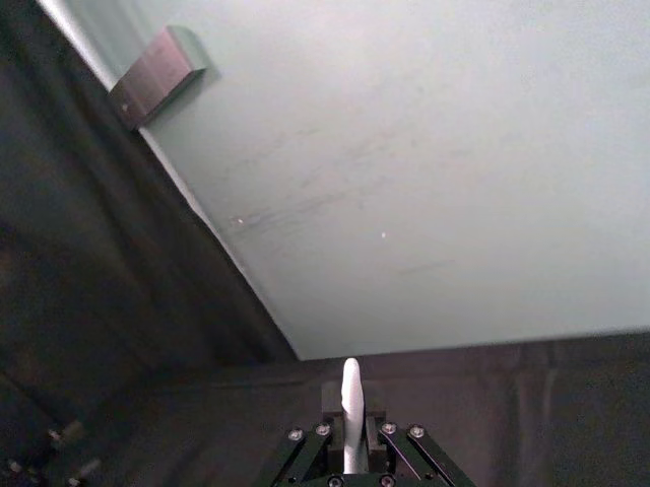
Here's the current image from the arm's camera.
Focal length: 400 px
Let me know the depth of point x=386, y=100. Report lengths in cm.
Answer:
About 64 cm.
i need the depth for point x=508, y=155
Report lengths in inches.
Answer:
Depth: 24 in.
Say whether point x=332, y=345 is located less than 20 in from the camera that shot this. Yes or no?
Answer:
no
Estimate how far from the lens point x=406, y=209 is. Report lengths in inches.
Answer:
Point x=406, y=209 sits about 28 in away.
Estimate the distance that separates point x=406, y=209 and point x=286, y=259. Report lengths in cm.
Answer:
About 32 cm apart.
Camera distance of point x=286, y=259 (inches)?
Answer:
Point x=286, y=259 sits about 36 in away.
